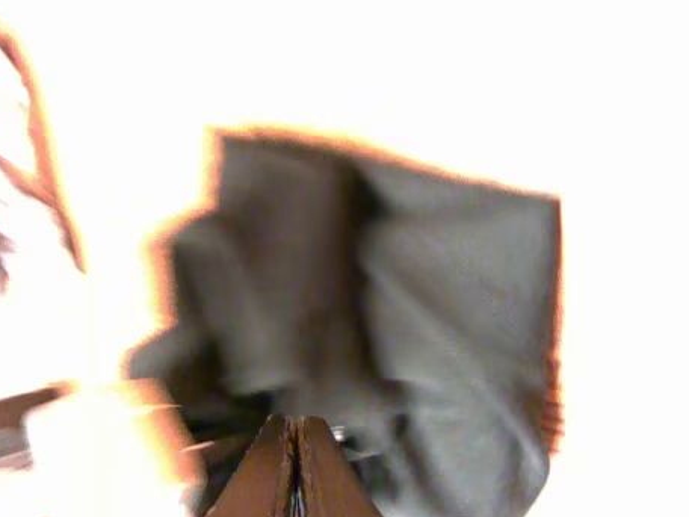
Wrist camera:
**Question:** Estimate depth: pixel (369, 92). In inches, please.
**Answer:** 7.9 in

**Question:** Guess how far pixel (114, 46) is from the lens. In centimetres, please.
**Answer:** 32.8 cm

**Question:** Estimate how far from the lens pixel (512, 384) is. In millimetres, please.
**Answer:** 191 mm

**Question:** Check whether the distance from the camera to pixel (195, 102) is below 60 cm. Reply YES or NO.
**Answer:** YES

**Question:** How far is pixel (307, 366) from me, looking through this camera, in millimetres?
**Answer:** 212 mm

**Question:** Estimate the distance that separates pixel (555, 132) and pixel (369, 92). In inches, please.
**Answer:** 2.9 in

